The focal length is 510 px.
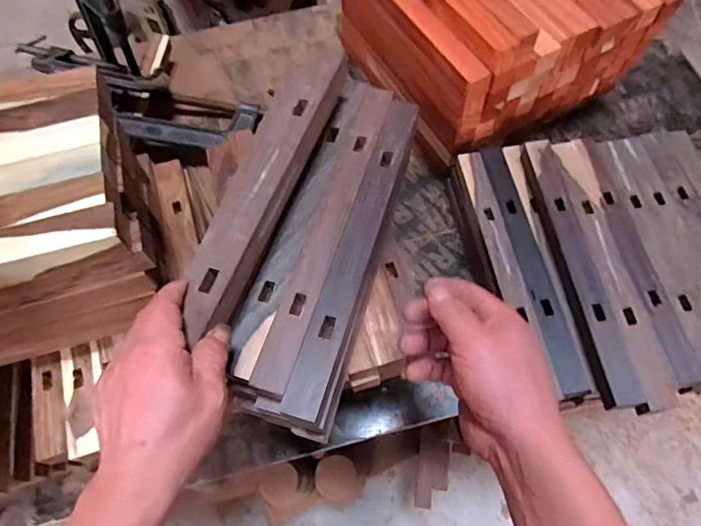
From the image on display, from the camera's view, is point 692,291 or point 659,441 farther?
point 659,441

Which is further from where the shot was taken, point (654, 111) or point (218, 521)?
point (218, 521)

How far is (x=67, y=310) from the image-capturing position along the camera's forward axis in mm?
430

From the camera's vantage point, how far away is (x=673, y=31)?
5.550ft

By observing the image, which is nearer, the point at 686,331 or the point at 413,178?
the point at 686,331

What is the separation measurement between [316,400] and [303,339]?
0.166 feet

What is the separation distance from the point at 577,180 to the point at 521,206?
0.229 ft

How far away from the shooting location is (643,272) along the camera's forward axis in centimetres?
58.2

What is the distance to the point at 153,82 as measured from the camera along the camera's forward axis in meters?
0.783

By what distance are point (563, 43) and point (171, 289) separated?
0.517 m

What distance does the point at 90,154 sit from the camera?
394 mm

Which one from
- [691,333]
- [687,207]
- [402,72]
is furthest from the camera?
[402,72]

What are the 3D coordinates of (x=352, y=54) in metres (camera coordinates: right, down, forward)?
(0.003, -0.355, 0.865)

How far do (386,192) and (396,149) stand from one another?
52 millimetres

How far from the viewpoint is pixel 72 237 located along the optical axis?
1.191 feet

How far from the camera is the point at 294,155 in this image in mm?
437

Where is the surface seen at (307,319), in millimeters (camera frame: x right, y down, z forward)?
(-36, 47, 424)

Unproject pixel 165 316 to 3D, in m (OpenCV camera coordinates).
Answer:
(-0.122, 0.035, 0.335)

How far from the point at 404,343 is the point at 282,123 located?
0.716 ft

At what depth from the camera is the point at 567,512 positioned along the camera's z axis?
285 mm

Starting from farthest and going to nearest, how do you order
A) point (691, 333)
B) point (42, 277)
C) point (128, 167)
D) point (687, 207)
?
point (687, 207) → point (691, 333) → point (128, 167) → point (42, 277)

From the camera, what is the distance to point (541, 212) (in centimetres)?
61.9

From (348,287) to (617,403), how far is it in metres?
0.293
